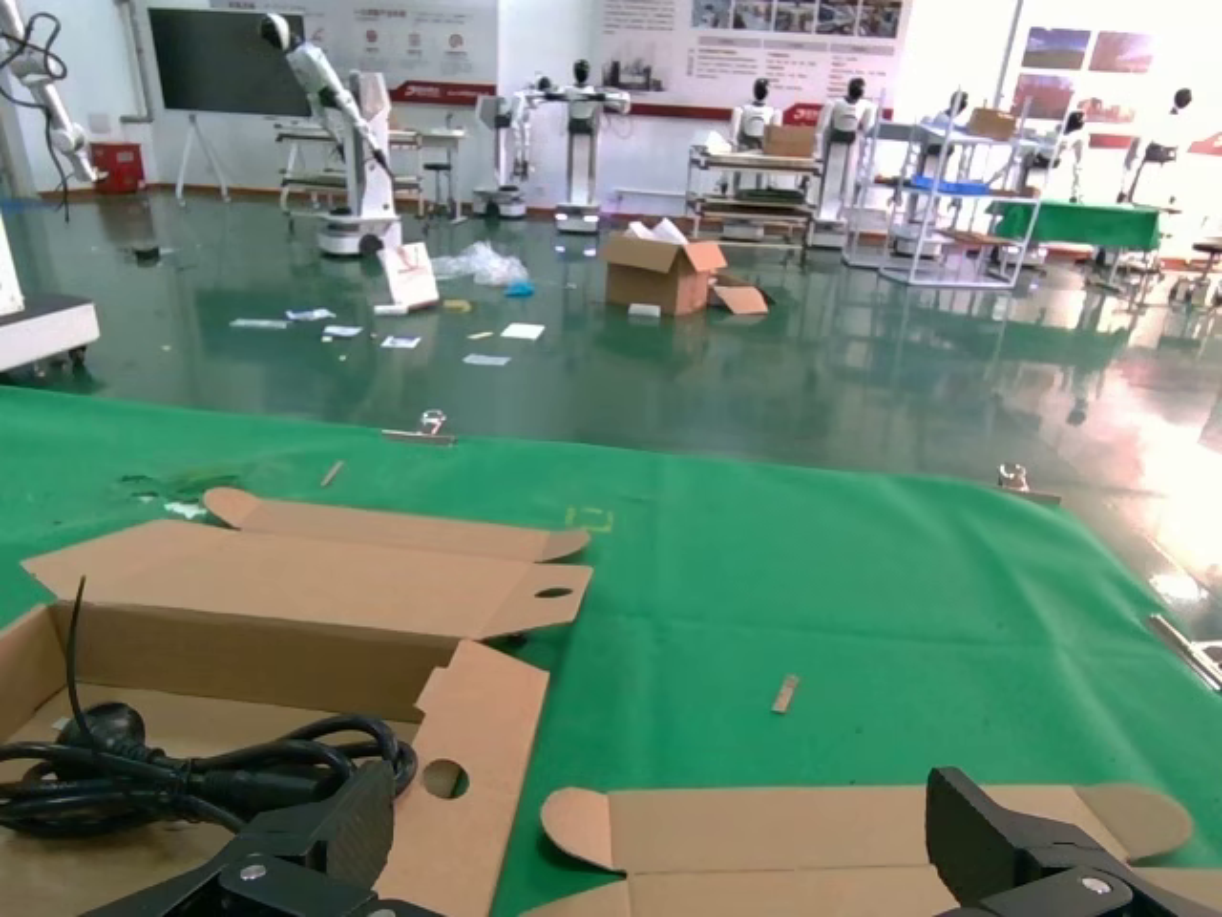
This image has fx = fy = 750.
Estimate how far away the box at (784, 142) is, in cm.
531.0
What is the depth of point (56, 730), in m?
0.381
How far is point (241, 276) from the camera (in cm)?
401.6
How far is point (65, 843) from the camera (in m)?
0.324
